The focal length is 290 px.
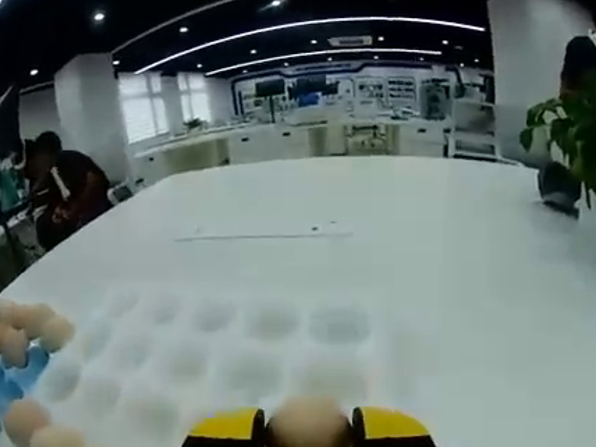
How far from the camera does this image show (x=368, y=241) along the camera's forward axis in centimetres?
38.0

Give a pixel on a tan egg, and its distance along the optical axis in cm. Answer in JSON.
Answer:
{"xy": [307, 436], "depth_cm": 8.0}

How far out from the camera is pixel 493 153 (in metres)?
2.158

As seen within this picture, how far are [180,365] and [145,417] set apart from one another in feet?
0.164

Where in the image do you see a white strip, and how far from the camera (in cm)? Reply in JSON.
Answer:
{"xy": [262, 231], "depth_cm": 45.1}

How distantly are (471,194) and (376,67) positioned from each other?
21.117 feet

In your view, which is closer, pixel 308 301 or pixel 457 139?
pixel 308 301

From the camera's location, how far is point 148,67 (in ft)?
15.999

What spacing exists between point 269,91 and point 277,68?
3.671 ft

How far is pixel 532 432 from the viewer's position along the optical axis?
107 millimetres

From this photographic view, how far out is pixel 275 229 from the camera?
17.88 inches

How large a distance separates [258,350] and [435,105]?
10.786 ft

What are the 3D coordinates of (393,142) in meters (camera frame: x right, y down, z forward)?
(0.860, -0.767, 2.547)

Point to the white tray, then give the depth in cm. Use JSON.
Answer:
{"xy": [234, 346], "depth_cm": 20.4}

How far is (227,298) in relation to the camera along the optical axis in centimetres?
26.6

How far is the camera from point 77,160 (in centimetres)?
165.2

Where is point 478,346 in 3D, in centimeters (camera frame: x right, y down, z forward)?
(14.7, 9.4, 19.0)

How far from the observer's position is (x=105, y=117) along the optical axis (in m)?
3.515

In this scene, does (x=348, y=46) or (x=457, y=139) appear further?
(x=348, y=46)

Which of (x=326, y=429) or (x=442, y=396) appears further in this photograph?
(x=442, y=396)
